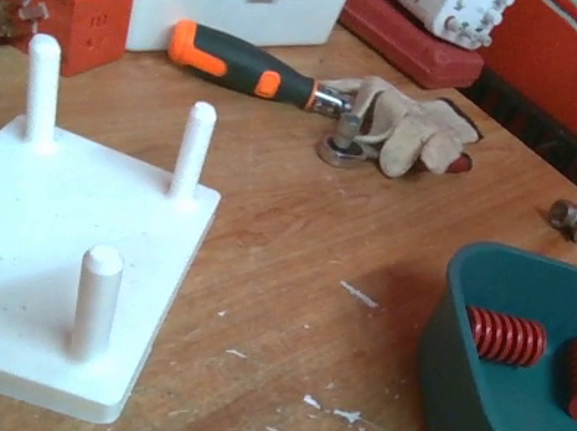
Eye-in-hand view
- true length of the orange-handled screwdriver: 15 centimetres.
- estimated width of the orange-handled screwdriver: 3 centimetres.
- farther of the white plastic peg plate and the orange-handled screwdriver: The orange-handled screwdriver.
